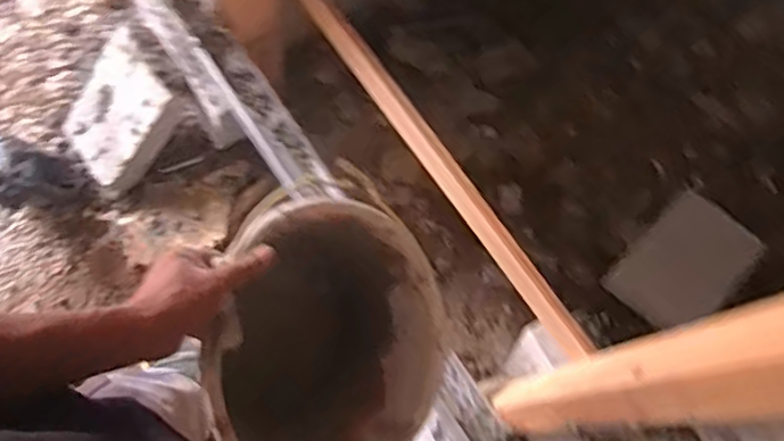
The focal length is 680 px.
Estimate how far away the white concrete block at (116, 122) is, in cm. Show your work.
Edge pixels: (128, 25), (109, 197)
Actual size: about 37.6 cm
Size in the image = sqrt((128 - 109)^2 + (197 - 25)^2) = 173 px
Depth = focal length * actual size / size in the image = 680 * 37.6 / 173 = 147.8 cm
